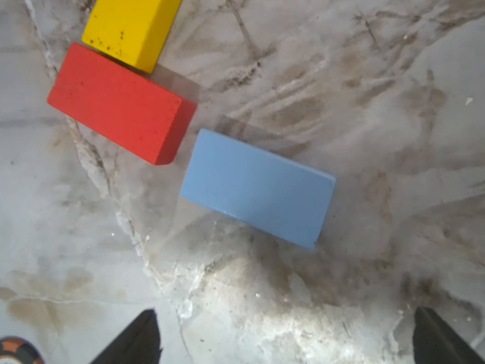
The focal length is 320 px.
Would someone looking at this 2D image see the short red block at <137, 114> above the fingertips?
yes
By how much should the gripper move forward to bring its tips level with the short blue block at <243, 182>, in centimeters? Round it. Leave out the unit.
5
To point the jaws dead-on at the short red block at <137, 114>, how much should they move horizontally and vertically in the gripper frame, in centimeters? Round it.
left by 7, up by 4
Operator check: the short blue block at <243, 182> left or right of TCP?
left
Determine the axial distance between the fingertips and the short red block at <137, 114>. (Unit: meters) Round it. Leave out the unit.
0.06
